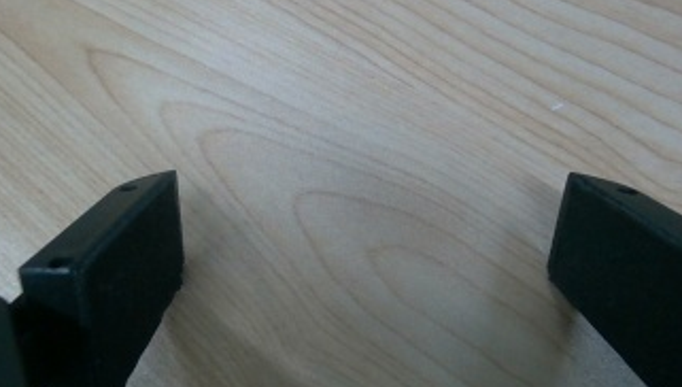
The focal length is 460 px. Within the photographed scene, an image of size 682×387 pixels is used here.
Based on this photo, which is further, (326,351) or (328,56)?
(328,56)

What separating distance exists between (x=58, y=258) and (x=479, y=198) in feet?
0.28

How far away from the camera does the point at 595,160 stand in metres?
0.12

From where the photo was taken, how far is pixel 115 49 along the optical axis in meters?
0.13

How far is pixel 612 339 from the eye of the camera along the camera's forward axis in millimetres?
78

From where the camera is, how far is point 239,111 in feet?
0.39

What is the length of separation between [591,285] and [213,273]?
0.07 metres

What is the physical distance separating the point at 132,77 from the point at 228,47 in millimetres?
27

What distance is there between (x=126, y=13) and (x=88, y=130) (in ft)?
0.14

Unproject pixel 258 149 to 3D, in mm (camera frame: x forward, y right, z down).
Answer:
(114, -21, -11)

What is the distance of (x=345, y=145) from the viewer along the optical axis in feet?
0.38

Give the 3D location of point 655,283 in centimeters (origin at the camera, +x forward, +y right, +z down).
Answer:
(7.0, 4.6, 1.3)

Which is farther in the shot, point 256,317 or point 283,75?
point 283,75

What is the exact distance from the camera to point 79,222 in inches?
2.71

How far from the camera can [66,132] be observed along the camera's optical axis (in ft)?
0.38

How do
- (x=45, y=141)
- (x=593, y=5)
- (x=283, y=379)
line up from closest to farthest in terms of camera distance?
(x=283, y=379)
(x=45, y=141)
(x=593, y=5)

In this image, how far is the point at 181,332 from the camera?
0.10 m

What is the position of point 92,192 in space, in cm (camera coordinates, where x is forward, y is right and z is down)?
(10.8, -6.0, 0.0)

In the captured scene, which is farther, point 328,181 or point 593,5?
point 593,5

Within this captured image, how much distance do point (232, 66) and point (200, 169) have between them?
3.2 cm

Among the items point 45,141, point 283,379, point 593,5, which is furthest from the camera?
point 593,5

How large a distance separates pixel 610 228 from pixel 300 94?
78mm

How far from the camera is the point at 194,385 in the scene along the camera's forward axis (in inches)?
3.59
